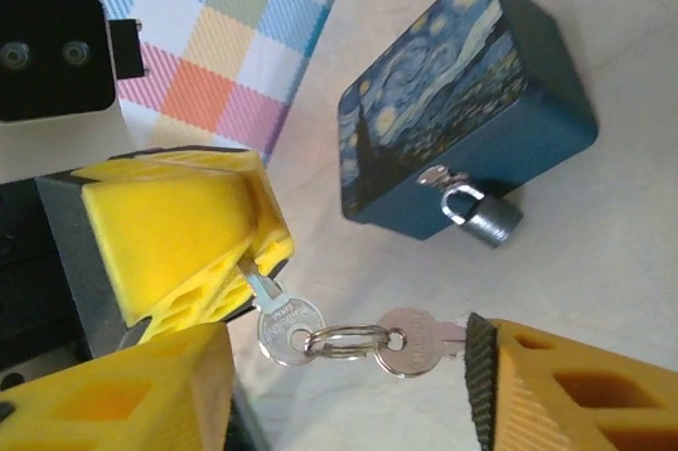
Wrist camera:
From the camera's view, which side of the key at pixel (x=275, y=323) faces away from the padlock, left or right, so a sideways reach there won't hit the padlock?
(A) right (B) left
B

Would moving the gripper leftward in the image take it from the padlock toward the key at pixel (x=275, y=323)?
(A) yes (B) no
A

